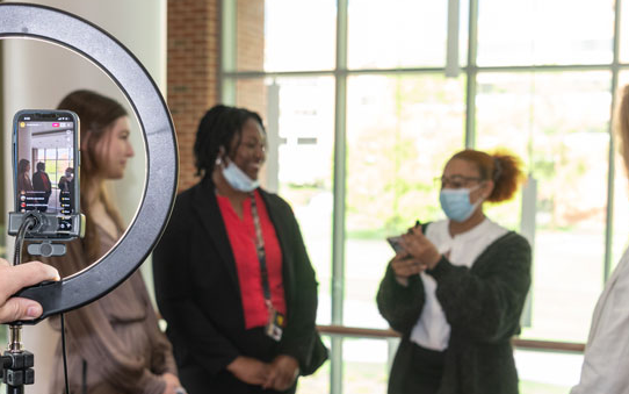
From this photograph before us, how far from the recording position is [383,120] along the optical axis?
8081 millimetres

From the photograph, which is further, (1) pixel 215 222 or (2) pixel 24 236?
(1) pixel 215 222

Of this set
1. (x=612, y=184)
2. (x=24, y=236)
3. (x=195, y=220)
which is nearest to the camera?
(x=24, y=236)

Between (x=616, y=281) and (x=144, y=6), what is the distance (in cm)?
259

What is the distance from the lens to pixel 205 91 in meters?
8.13

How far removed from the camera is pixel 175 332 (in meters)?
2.80

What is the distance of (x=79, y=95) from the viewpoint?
233 cm

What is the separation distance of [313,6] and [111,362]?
632 cm

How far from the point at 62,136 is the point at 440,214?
6804 millimetres

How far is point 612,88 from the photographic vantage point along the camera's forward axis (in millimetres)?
7482

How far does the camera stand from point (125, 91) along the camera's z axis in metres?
1.04

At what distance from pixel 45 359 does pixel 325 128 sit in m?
5.01

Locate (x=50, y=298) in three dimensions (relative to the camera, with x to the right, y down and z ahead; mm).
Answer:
(-280, 107, 981)

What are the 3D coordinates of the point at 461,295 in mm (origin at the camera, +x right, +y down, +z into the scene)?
(447, 300, 2794)

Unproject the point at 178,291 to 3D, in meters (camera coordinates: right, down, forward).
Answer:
(-0.41, 0.28, 2.77)

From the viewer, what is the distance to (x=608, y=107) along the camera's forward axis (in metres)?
7.52

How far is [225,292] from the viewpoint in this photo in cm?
277

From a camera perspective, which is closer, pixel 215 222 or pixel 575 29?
pixel 215 222

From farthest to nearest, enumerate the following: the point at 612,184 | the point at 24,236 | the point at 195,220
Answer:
the point at 612,184, the point at 195,220, the point at 24,236

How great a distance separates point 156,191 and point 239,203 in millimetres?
1880

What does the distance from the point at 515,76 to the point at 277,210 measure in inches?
203

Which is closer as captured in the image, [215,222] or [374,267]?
[215,222]

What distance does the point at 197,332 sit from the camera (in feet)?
8.94
